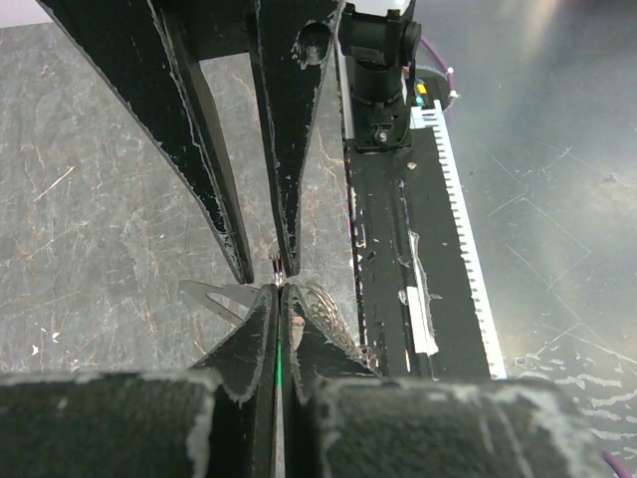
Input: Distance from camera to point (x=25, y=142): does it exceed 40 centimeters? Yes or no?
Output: yes
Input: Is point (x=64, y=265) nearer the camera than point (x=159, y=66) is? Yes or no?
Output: no
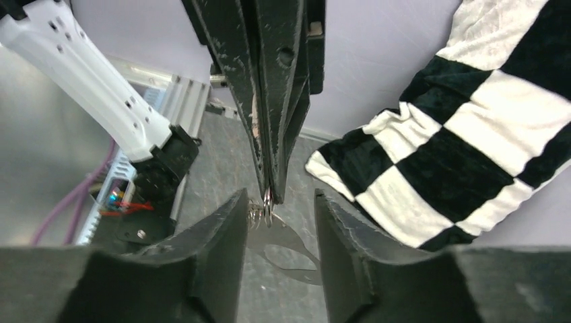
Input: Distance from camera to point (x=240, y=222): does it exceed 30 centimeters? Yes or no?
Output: no
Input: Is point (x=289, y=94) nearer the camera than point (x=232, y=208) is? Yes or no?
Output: no
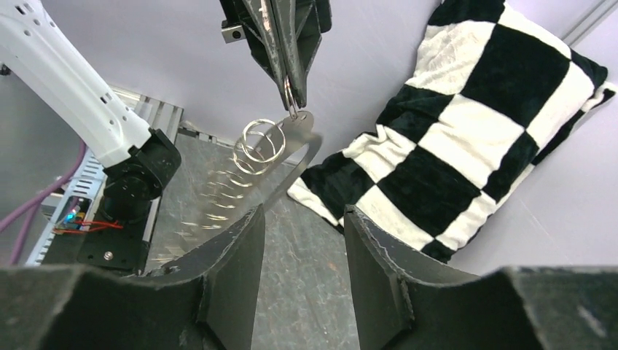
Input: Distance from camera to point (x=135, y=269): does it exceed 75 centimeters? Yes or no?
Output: no
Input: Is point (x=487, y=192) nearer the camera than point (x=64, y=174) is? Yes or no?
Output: no
